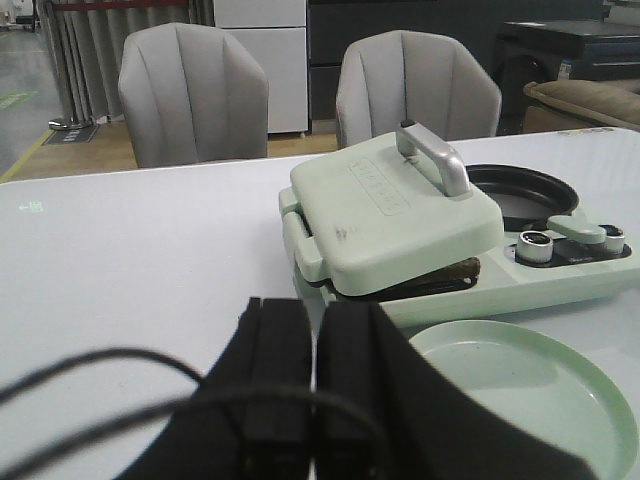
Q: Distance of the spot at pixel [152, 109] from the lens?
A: 159.5 cm
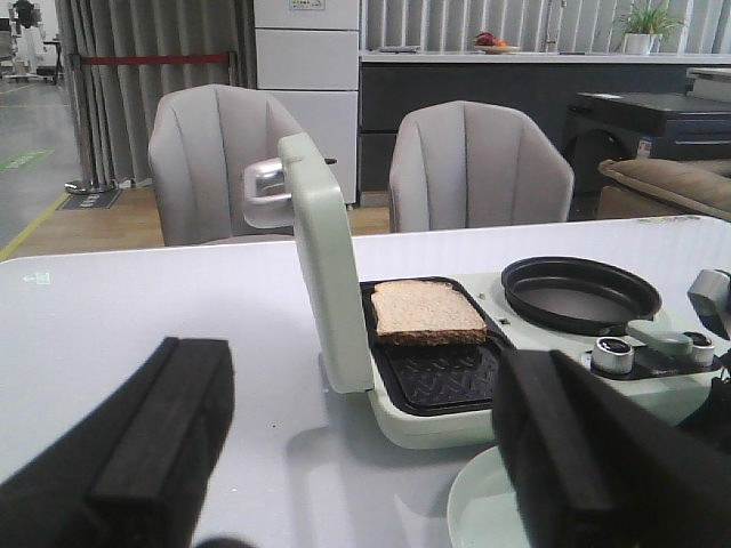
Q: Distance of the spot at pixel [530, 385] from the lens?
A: 9.7 cm
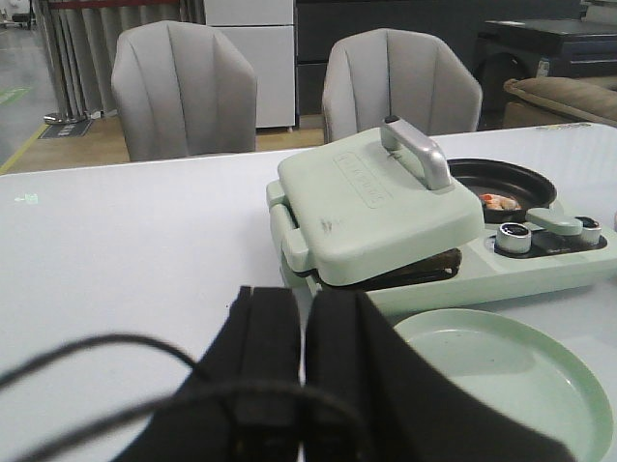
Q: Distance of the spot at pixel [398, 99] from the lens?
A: 144.5 cm
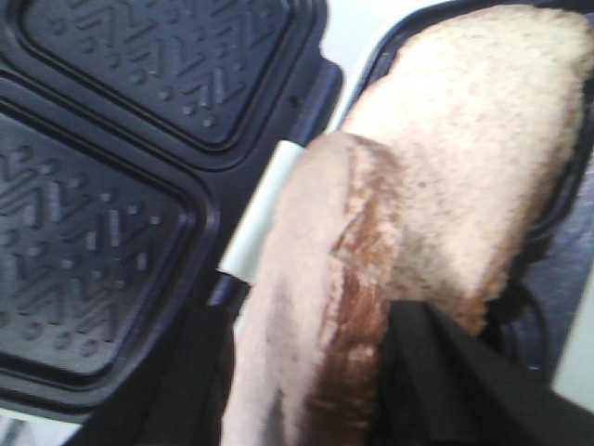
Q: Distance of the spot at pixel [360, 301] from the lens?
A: 10.1 cm
